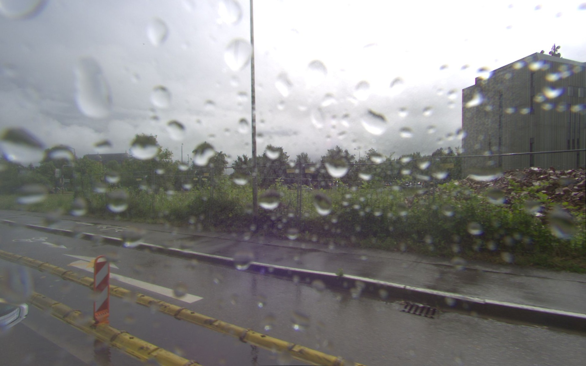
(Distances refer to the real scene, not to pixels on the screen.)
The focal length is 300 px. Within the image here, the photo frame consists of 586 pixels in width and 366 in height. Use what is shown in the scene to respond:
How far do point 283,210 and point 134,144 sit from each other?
61.2ft

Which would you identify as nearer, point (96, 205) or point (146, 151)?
point (96, 205)

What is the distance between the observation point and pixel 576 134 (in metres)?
57.5

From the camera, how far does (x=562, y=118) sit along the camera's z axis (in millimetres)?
56359

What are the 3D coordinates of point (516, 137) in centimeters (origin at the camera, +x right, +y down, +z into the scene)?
(4427, -973, 5946)

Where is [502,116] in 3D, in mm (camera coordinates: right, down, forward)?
(43435, -14351, 62186)

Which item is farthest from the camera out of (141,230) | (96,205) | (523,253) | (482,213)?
(96,205)

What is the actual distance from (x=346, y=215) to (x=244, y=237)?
2.92m

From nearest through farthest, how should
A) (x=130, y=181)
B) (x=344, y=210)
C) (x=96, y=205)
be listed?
(x=344, y=210), (x=96, y=205), (x=130, y=181)

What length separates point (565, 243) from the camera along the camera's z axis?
5368 mm

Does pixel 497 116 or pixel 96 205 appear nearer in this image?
pixel 96 205

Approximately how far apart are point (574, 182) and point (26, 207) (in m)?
28.4

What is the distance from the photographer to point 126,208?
13.3m

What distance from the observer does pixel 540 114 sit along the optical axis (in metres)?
55.1

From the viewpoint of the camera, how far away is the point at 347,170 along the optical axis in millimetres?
70109

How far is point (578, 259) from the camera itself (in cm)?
525

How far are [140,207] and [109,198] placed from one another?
242cm

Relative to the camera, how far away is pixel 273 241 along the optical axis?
805 cm

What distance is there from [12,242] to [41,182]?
46264 millimetres

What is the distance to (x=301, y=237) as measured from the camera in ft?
26.1

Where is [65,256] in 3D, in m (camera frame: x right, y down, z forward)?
(-5.06, 1.44, 6.64)

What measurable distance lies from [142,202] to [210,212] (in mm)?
4106

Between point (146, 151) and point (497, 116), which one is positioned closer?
point (146, 151)
